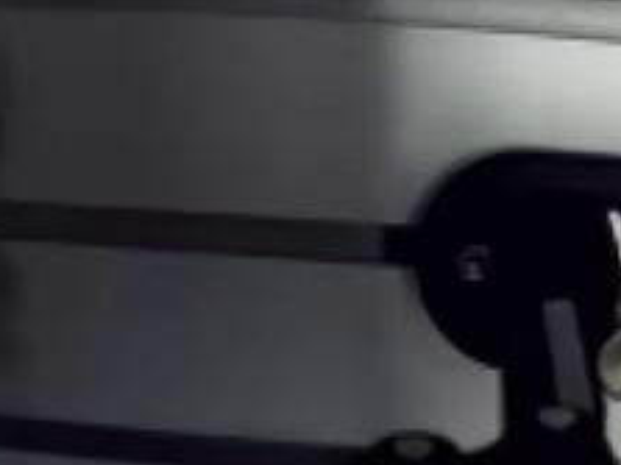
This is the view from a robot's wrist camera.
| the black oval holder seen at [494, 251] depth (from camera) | 20.7 centimeters |
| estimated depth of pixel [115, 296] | 22.8 centimeters |
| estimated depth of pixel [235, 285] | 22.5 centimeters |
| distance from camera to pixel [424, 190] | 21.6 centimeters |
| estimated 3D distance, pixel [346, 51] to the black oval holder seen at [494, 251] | 4.9 centimeters |
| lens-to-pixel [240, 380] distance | 22.9 centimeters |
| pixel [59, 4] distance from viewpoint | 21.9 centimeters |
